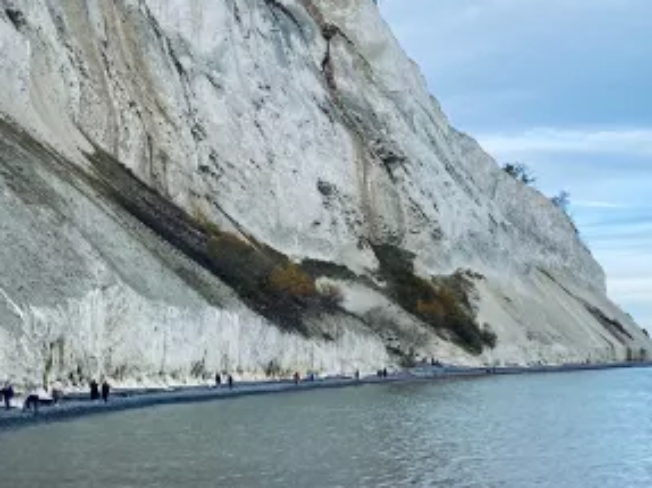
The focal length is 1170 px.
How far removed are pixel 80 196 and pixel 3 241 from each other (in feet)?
32.0

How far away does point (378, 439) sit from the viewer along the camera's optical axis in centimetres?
3609

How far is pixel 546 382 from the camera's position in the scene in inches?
3014

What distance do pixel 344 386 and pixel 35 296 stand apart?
92.8 feet

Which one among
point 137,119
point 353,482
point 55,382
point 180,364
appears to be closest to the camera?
point 353,482

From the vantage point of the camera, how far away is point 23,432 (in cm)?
3344

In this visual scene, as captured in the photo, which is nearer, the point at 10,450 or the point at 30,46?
the point at 10,450

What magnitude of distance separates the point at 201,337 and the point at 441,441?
67.6ft

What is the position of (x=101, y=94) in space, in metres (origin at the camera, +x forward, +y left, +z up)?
(66.20, 12.58, 8.48)

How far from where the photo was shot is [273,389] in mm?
57849

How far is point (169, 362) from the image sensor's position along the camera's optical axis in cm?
5170

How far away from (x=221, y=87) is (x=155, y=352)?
96.8ft

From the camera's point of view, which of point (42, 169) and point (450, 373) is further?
point (450, 373)

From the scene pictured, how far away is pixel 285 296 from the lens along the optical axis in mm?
68520

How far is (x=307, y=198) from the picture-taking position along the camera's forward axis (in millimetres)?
79581

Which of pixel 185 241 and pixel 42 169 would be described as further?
pixel 185 241

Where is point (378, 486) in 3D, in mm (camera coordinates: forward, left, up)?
(25891, -1167, -5266)

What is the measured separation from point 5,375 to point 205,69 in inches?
1597

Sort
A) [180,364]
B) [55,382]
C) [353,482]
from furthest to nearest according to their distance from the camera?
1. [180,364]
2. [55,382]
3. [353,482]

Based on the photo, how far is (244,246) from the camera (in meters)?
69.5

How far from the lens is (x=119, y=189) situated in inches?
2270

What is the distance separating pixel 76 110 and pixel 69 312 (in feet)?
77.8

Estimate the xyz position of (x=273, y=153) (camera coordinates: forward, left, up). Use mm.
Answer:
(77885, 3437, 6092)
